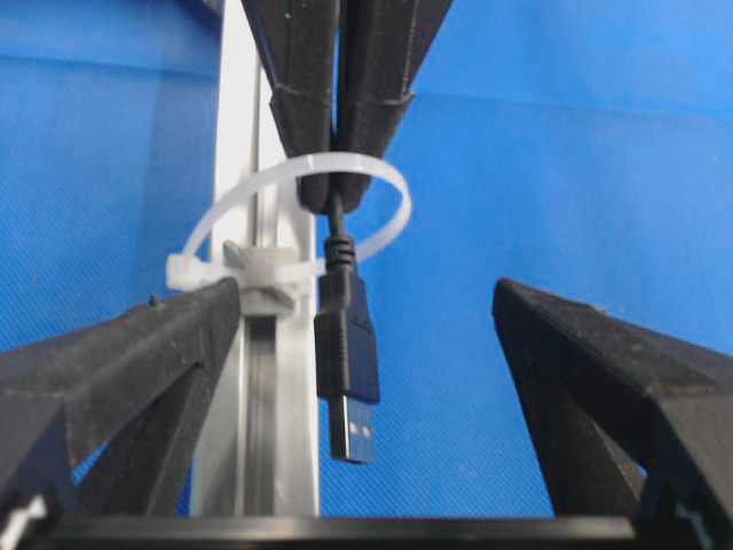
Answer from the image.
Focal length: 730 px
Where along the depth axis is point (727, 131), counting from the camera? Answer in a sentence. The camera sees point (727, 131) at a depth of 0.286 meters.
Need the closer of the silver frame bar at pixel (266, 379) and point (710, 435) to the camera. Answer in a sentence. From the camera's viewpoint, the closer of the silver frame bar at pixel (266, 379) and point (710, 435) is point (710, 435).
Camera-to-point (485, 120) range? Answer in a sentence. Measured from the camera, point (485, 120) is 0.270 meters away.
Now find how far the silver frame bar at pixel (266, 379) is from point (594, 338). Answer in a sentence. In the real scene, point (594, 338) and the silver frame bar at pixel (266, 379) are separated by 0.089 meters, point to point.
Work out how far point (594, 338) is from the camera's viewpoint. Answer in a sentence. The image puts point (594, 338) at a depth of 0.105 meters.
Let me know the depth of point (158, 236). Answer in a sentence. Point (158, 236) is at a depth of 0.225 meters.
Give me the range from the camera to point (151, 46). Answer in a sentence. In this image, the depth of point (151, 46) is roughly 0.264 meters.
